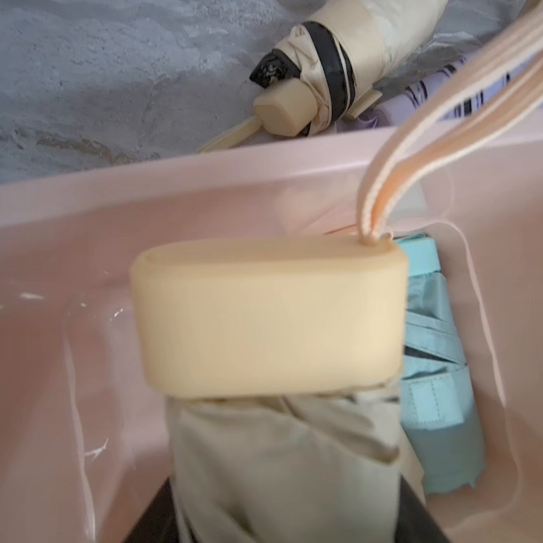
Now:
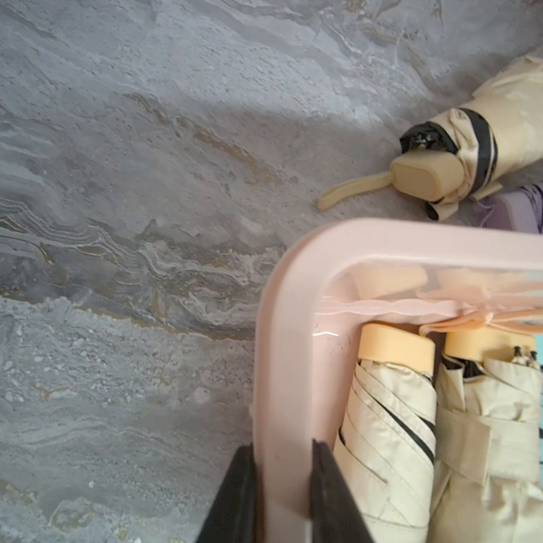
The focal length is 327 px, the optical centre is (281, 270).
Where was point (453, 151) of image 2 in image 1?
[298, 74]
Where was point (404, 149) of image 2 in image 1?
[263, 87]
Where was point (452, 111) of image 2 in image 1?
[293, 30]
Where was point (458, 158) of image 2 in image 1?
[302, 82]
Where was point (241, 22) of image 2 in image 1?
[57, 2]
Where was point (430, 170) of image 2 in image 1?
[276, 104]
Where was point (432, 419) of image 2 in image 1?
hidden
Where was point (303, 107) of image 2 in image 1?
[147, 75]
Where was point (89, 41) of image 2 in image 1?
out of view
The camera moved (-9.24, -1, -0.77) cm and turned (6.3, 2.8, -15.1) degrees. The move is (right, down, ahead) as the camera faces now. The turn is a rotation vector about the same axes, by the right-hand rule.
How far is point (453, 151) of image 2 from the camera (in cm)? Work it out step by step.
Match in image 1: (298, 74)
Lens distortion: small, but non-square pixels can throw off triangulation
Depth ≈ 22.8 cm
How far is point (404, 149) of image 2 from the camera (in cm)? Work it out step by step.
Match in image 1: (263, 87)
Lens distortion: small, but non-square pixels can throw off triangulation
Depth ≈ 25.8 cm
